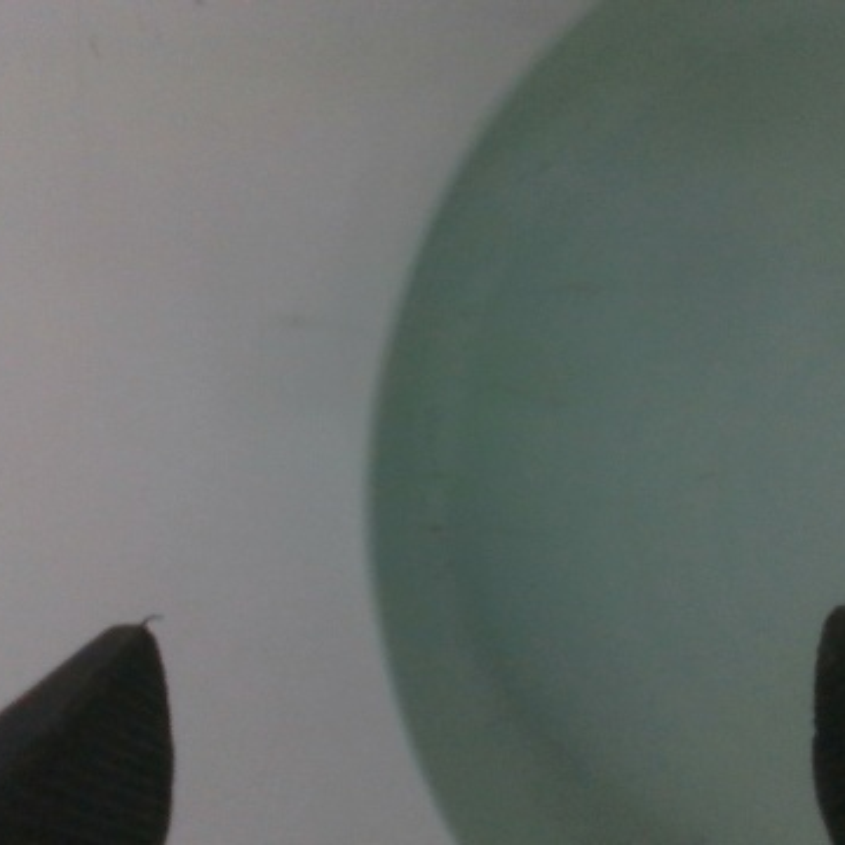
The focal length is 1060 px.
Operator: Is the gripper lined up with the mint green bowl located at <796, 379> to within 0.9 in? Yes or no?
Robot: No.
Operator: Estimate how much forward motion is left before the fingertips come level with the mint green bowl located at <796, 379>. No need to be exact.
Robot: 6 cm.
